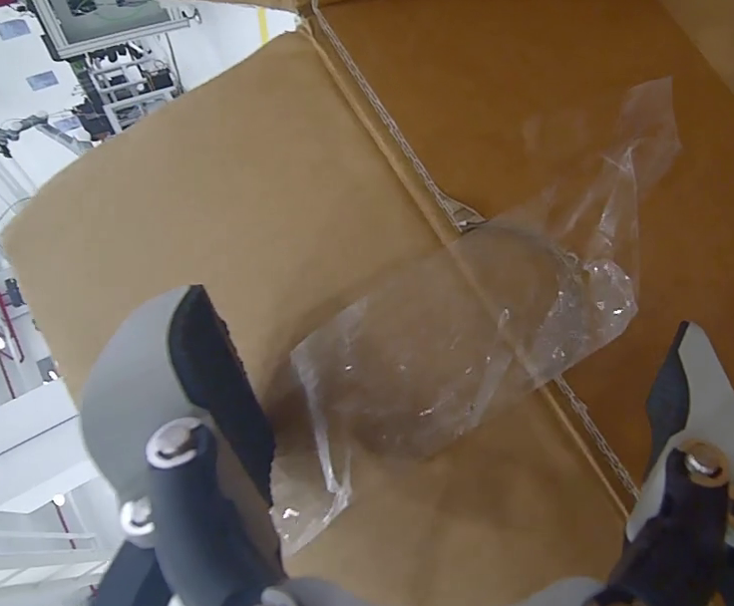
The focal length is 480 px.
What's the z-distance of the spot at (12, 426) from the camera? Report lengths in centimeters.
about 603.7 centimeters

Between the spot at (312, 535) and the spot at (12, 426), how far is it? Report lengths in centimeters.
about 732.4 centimeters

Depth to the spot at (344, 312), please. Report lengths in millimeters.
about 128 millimeters

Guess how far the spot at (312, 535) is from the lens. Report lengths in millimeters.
about 121 millimeters

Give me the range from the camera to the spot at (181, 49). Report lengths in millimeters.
about 4080 millimeters

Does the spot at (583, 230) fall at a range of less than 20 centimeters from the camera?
yes

